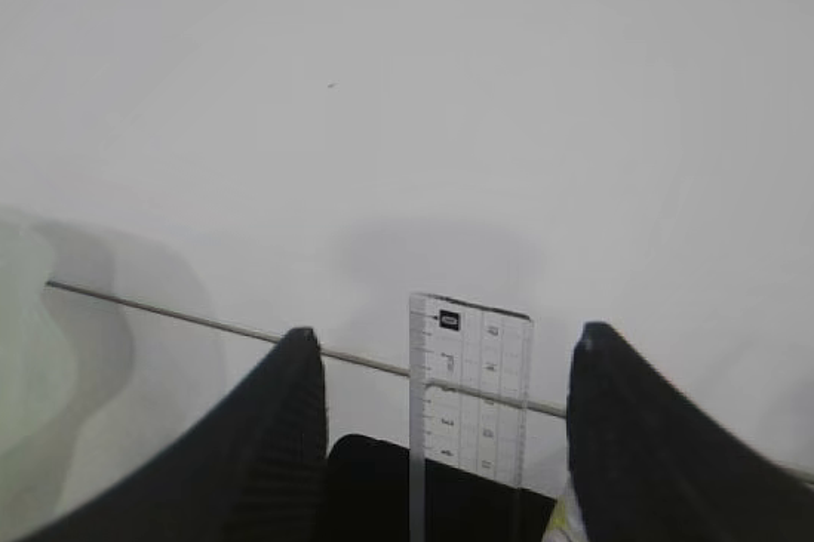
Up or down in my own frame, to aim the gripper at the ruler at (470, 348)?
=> down
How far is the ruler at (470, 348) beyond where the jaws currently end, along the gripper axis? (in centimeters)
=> about 5 centimeters
